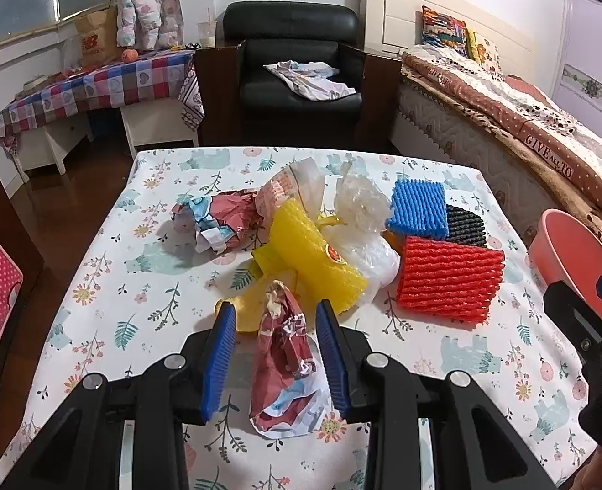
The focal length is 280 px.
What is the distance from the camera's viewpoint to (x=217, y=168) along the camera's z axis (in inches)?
12.94

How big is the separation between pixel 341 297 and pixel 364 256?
3.6cm

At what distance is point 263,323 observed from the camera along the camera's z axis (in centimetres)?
16.0

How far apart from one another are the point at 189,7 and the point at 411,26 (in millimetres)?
1376

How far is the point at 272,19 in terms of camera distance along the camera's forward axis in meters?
1.206

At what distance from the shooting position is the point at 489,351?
7.37 inches

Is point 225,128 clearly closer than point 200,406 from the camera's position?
No

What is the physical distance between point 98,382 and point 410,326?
207mm

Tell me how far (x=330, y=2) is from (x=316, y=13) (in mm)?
214

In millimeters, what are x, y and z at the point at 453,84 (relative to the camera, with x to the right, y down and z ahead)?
(596, -597, 827)

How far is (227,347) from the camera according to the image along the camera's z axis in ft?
0.320

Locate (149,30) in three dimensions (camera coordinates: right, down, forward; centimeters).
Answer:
(-76.9, -112.6, 99.2)

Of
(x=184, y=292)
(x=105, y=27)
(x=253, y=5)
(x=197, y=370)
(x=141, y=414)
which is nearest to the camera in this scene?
(x=141, y=414)

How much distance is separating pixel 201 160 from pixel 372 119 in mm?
1090

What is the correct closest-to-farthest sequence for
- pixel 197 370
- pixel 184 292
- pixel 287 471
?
pixel 197 370 < pixel 287 471 < pixel 184 292

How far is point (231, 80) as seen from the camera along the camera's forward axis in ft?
3.269

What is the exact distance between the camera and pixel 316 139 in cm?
123.5

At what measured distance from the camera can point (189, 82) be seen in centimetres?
97.0

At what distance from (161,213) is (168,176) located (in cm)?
7.2

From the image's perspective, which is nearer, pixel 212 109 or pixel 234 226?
pixel 234 226

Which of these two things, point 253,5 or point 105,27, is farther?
point 253,5

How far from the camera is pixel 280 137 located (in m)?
1.210

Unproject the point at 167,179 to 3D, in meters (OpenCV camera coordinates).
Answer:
(-0.162, -0.080, 0.311)
